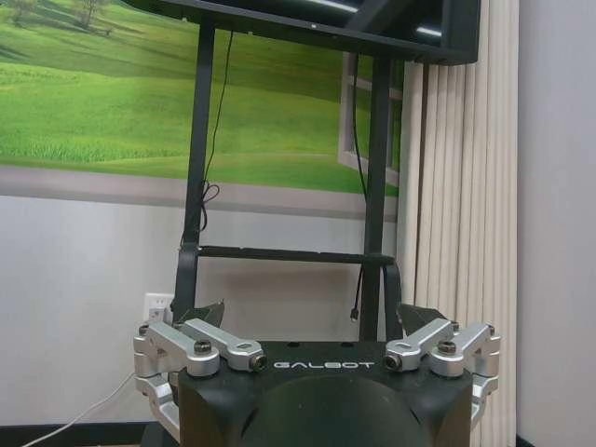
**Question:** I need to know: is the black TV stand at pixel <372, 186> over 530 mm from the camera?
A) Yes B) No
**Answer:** A)

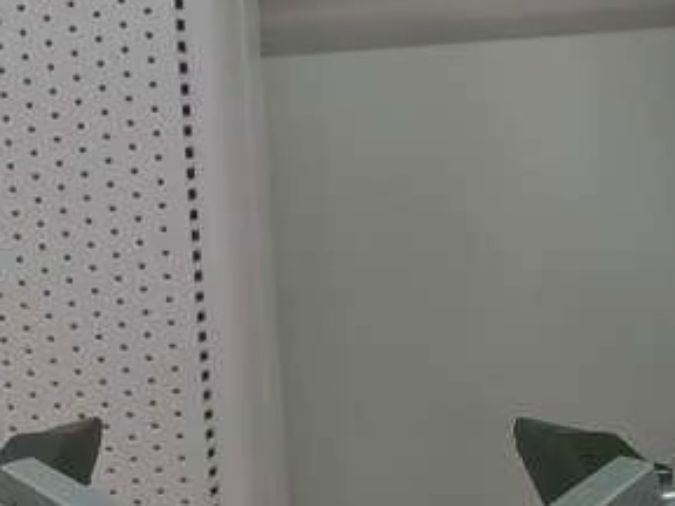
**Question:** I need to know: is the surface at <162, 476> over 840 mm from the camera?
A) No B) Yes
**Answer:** A)

